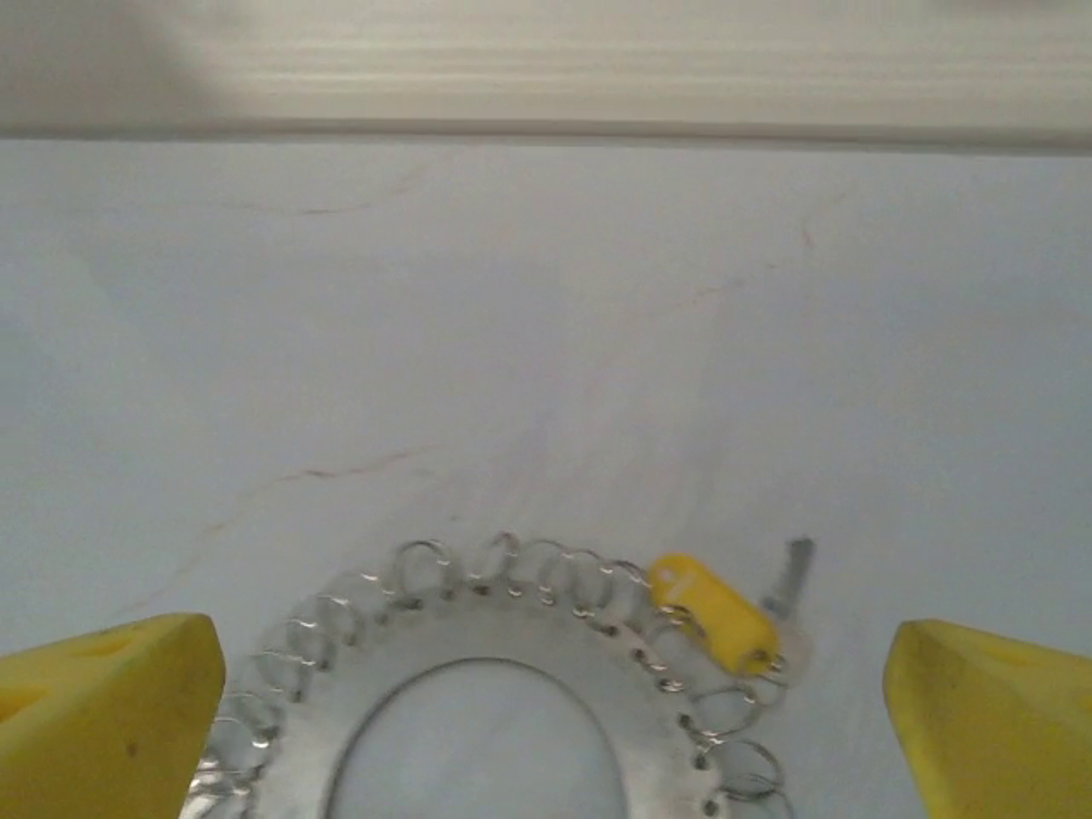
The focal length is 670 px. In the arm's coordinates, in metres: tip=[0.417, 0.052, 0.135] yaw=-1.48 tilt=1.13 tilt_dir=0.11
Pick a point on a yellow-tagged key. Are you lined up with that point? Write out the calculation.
Yellow-tagged key: pixel (741, 635)
Spot straight below the gripper: (566, 792)
Gap right in the image ≈ 0.055 m
Gap up in the image ≈ 0.041 m
Image right, in the arm's axes = (cos(yaw), sin(yaw)) = (cos(-1.48), sin(-1.48)) = (0.091, -0.996)
Image up, in the arm's axes = (-sin(yaw), cos(yaw)) = (0.996, 0.091)
Move = gap right × image right + gap up × image up = 0.055 × (0.091, -0.996) + 0.041 × (0.996, 0.091) = (0.046, -0.051) m
New position = tip + move = (0.417, 0.052) + (0.046, -0.051) = (0.463, 0.001) m
Distance to move = √(0.046² + (-0.051)²) = 0.069 m
Lined up (within 0.02 m)? 0.069 ≥ 0.02, so no
